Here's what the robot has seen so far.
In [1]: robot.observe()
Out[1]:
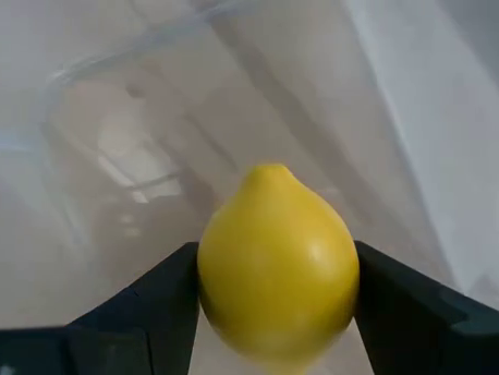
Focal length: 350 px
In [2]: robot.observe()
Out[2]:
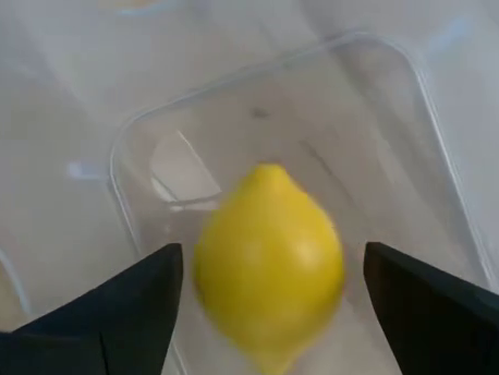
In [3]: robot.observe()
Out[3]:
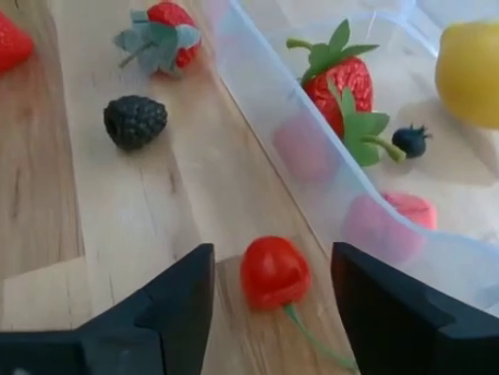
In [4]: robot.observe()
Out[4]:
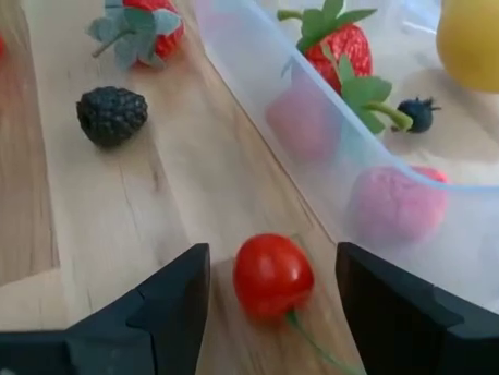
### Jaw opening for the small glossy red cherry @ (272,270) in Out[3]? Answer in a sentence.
Width-wise, the small glossy red cherry @ (272,270) in Out[3] comes in at 2.3cm.

